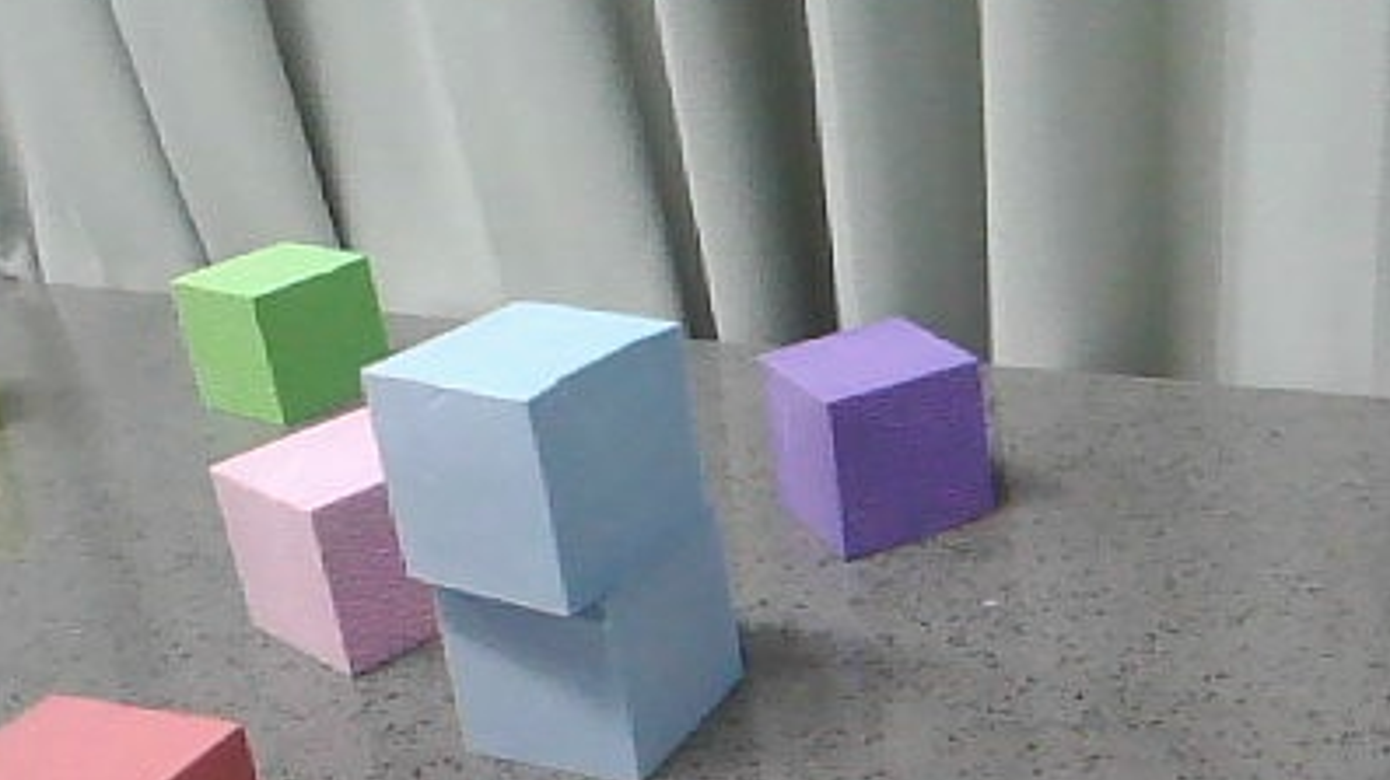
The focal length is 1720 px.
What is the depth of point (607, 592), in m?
0.459
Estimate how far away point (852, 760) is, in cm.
48.4
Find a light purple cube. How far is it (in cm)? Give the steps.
Pixel: (877, 410)
Edge pixels: (855, 331), (908, 541)
Apparent size = sqrt((908 - 855)^2 + (541 - 331)^2) = 217 px
Real size ≈ 7.8 cm
Distance from the camera = focal length * real size / apparent size = 1720 * 7.8 / 217 = 61.8 cm
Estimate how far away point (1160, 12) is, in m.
0.695
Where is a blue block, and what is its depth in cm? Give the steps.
Pixel: (537, 428)
Edge pixels: (389, 493), (693, 424)
Apparent size = sqrt((693 - 389)^2 + (493 - 424)^2) = 312 px
Real size ≈ 8.3 cm
Distance from the camera = focal length * real size / apparent size = 1720 * 8.3 / 312 = 45.8 cm
